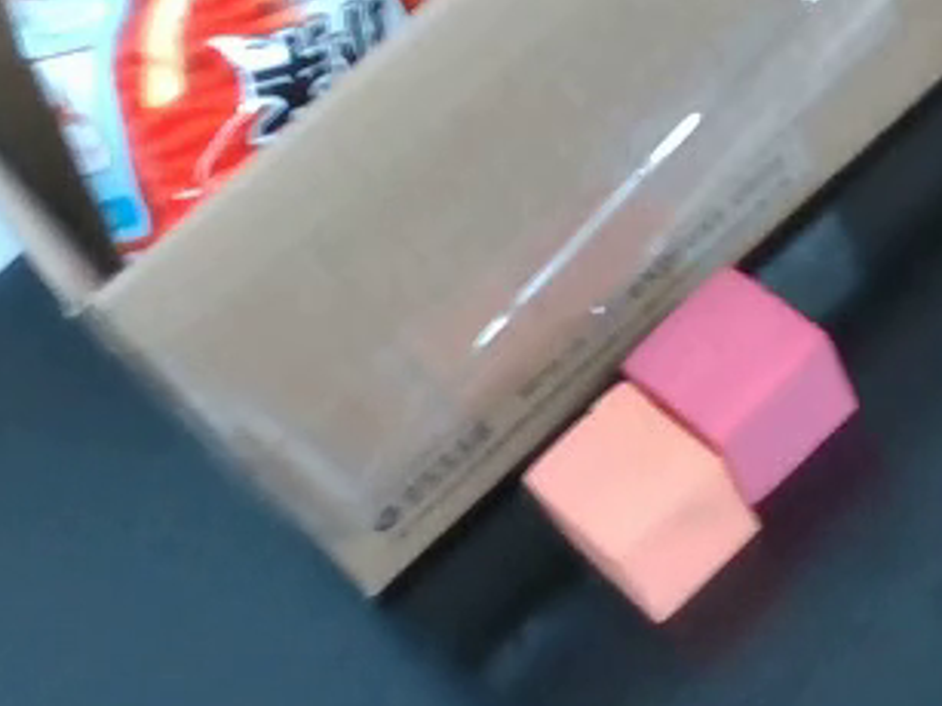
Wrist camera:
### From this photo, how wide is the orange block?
~2.0 in

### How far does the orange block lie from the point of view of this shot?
~17.7 in

